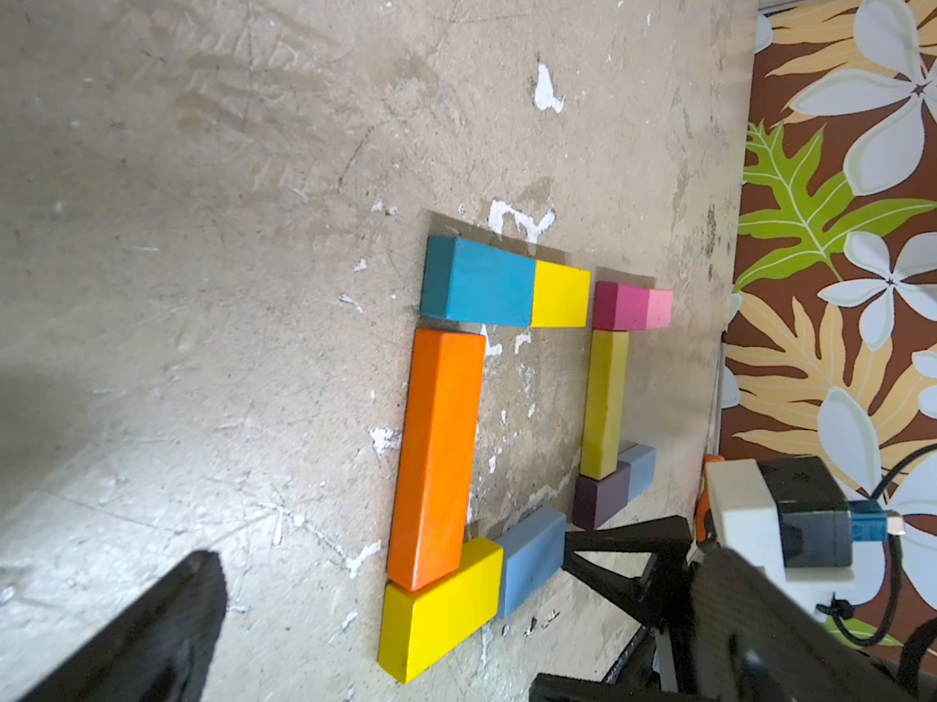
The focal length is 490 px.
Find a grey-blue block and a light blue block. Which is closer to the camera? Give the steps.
Grey-blue block: pixel (476, 288), depth ≈ 19.4 cm
Light blue block: pixel (637, 456), depth ≈ 37.6 cm
Compare the depths: 19.4 < 37.6
Closer to the camera: grey-blue block
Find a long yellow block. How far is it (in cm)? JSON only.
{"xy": [559, 282], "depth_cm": 24.6}
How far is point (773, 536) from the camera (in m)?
0.19
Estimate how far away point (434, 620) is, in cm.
18.9
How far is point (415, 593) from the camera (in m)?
0.18
